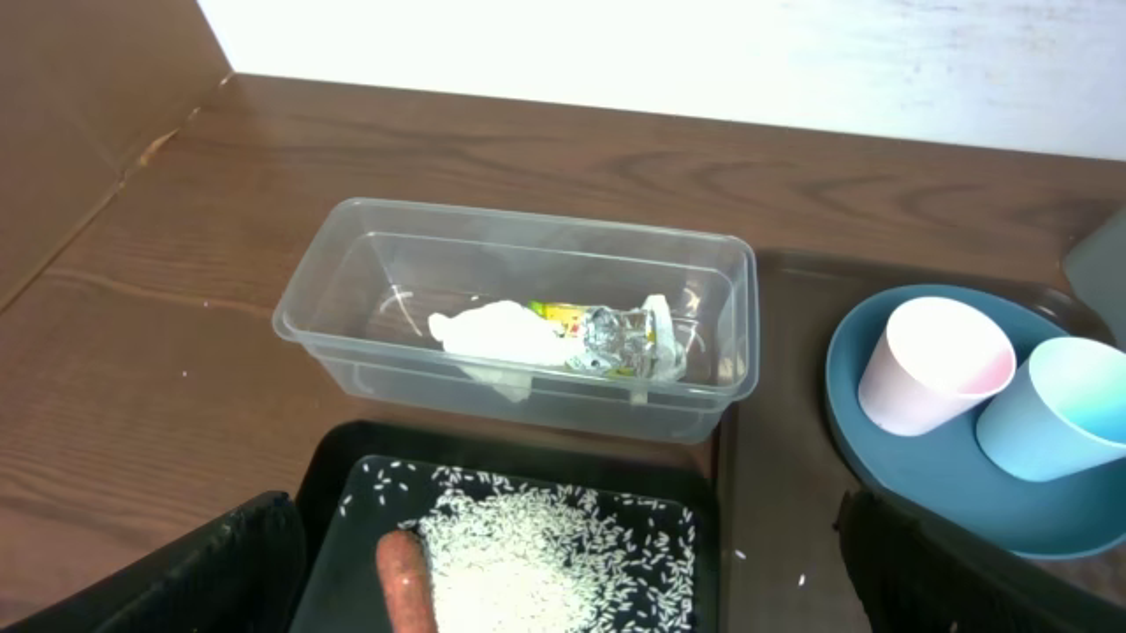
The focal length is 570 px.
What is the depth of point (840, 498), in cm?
39.3
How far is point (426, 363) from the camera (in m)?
0.36
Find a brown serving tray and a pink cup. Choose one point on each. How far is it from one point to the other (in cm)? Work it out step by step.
Brown serving tray: at (787, 477), depth ≈ 40.3 cm
Pink cup: at (943, 357), depth ≈ 38.0 cm
Difference across the image ≈ 12.9 cm
Depth difference = 40.3 - 38.0 = 2.3 cm
Total distance = sqrt(difference across the image^2 + depth difference^2) = sqrt(12.9^2 + 2.3^2) = 13.1 cm
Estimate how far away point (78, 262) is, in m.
0.55
